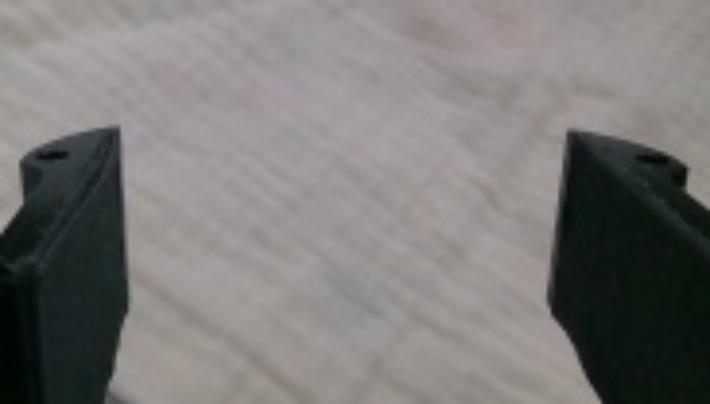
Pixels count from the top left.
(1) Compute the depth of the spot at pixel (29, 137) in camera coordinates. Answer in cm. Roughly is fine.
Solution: 20 centimetres.
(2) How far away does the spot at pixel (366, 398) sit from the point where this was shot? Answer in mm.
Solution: 187 millimetres.
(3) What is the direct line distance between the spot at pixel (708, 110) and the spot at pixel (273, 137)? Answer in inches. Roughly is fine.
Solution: 5 inches.
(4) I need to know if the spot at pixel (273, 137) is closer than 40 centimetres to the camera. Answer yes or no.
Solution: Yes.
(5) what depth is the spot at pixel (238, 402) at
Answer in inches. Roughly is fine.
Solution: 7 inches.
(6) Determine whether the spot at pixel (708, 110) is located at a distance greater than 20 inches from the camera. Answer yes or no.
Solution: No.
